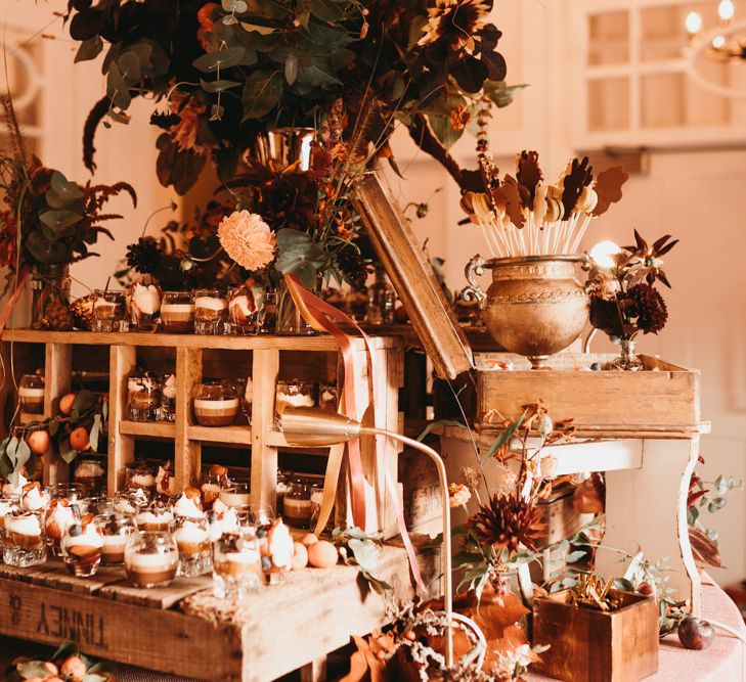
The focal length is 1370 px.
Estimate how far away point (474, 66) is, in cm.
190.2
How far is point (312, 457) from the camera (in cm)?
199.5
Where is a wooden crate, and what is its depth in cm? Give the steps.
Pixel: (595, 396)
Endpoints: (478, 383), (699, 408)
Size in the image = sqrt((699 - 478)**2 + (408 - 383)**2) = 222 px
Actual size ~ 28.9 cm
Depth = focal length * actual size / size in the image = 1370 * 28.9 / 222 = 178.3 cm
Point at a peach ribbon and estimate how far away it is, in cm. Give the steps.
Pixel: (352, 410)
Endpoints: (294, 275), (423, 591)
Size in the image = sqrt((423 - 294)**2 + (591 - 275)**2) = 341 px
Actual size ~ 44.8 cm
Depth = focal length * actual size / size in the image = 1370 * 44.8 / 341 = 180.0 cm
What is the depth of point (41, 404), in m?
2.04
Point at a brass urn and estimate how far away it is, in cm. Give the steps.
Pixel: (531, 303)
Endpoints: (466, 271), (583, 326)
Size in the image = sqrt((583 - 466)**2 + (326 - 271)**2) = 129 px
Actual size ~ 17.4 cm
Depth = focal length * actual size / size in the image = 1370 * 17.4 / 129 = 184.8 cm
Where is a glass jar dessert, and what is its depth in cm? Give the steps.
Pixel: (236, 564)
Endpoints: (232, 598), (242, 529)
Size in the image = sqrt((242 - 232)**2 + (598 - 529)**2) = 70 px
Actual size ~ 8.2 cm
Depth = focal length * actual size / size in the image = 1370 * 8.2 / 70 = 160.5 cm
